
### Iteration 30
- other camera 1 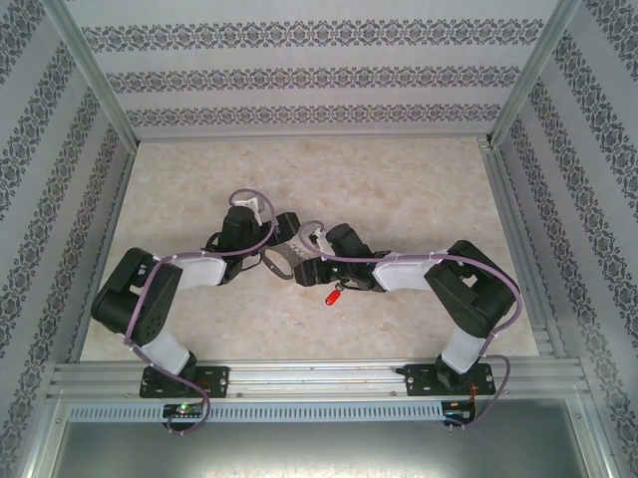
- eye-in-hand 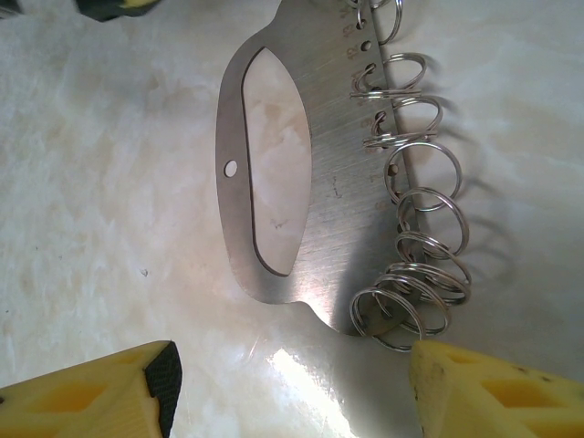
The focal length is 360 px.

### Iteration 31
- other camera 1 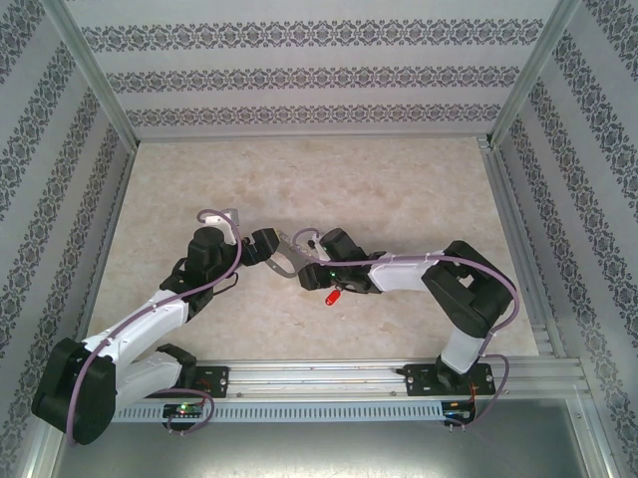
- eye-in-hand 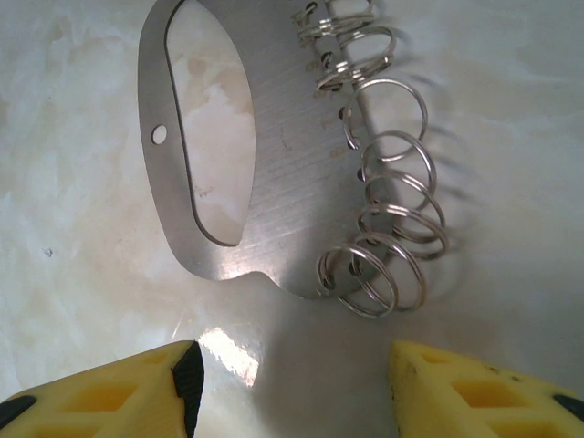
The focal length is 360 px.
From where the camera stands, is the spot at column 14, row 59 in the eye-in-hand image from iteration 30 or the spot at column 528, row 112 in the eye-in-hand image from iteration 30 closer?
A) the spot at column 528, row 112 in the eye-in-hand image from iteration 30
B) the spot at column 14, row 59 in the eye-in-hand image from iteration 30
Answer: A
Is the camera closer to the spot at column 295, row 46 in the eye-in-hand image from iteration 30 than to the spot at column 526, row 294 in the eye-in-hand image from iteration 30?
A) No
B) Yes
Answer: A
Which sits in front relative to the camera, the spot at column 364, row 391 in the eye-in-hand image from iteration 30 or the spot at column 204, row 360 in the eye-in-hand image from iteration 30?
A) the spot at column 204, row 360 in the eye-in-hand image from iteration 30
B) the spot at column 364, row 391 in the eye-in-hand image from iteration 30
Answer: B
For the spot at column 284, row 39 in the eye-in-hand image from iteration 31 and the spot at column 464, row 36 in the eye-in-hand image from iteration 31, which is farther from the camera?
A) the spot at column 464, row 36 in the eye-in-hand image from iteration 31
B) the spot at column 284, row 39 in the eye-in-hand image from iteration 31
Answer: B
